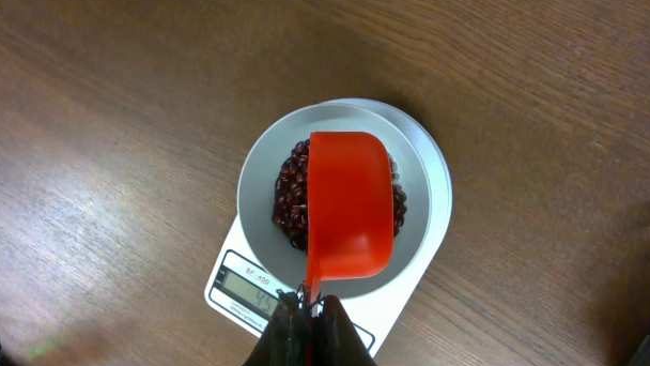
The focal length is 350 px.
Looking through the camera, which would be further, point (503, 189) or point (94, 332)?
point (94, 332)

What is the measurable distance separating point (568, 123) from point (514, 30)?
3.19 inches

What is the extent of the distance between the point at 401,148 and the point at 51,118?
36.9 cm

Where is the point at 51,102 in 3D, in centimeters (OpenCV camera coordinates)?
(-28.9, -8.5, 35.7)

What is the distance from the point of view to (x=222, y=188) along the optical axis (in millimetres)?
319

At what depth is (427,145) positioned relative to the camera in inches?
9.60

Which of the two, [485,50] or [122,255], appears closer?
[485,50]

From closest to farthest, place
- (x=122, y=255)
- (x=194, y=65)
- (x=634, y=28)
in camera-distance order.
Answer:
(x=634, y=28) < (x=194, y=65) < (x=122, y=255)

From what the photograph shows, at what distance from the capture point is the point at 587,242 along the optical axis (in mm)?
261

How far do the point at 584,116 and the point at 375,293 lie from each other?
0.669 ft

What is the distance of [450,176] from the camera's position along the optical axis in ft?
0.914

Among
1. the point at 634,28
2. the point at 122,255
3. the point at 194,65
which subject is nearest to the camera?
the point at 634,28

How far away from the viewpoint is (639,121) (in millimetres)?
252

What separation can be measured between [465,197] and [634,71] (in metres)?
0.145

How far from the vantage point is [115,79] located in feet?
1.114

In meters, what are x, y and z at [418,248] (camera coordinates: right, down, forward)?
(0.053, 0.038, 0.199)

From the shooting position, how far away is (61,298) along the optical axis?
36.3cm

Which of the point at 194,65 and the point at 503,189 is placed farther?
the point at 194,65

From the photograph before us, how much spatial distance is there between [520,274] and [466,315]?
5.2 centimetres

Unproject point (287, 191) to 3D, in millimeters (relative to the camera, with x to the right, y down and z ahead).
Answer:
(-28, 6, 255)

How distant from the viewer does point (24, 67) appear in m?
0.363

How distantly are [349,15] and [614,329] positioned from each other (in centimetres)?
31.6

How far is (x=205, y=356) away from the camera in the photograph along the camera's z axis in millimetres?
330
